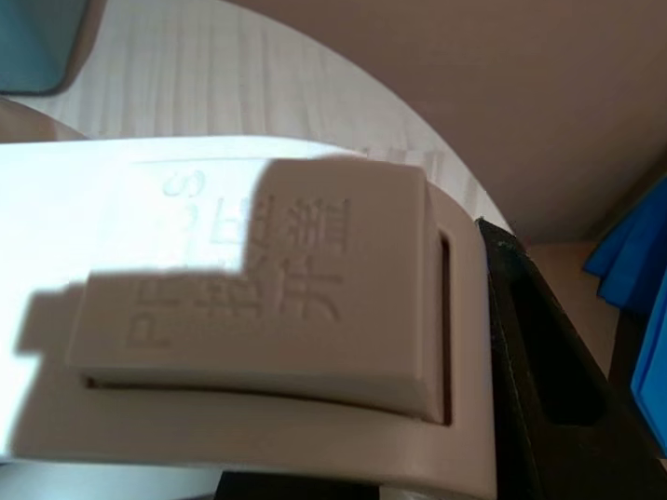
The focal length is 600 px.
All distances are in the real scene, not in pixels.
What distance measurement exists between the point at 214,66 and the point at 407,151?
0.382ft

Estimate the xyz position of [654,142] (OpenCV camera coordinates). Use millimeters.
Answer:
(308, -103, 562)

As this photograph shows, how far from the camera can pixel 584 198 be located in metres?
0.655

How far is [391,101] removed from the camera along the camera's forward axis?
0.333 metres

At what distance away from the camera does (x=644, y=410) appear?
1.580ft

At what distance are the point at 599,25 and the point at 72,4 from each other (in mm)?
360

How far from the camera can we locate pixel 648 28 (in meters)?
0.444

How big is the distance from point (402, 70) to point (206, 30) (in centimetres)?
18.9

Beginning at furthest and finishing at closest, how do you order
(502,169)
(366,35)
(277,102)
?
(502,169)
(366,35)
(277,102)

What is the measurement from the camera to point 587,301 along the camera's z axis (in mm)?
622

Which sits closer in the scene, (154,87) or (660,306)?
(154,87)

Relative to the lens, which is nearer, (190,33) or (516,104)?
(190,33)

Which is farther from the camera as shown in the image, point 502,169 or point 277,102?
point 502,169

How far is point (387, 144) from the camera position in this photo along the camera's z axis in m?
0.321

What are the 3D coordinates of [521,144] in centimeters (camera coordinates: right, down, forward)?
(17.9, -10.1, 56.8)

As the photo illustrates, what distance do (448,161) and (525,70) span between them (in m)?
0.213

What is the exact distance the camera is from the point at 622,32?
0.448 meters

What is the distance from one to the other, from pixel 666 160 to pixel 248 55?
1.419 feet

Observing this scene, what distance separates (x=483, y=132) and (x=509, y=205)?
0.143 meters

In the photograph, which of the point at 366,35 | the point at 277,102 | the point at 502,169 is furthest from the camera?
the point at 502,169

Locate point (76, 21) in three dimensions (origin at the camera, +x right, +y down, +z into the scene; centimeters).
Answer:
(-14.4, -12.8, 34.6)

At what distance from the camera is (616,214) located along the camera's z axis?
0.676 meters

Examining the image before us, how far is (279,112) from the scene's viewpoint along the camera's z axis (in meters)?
0.325
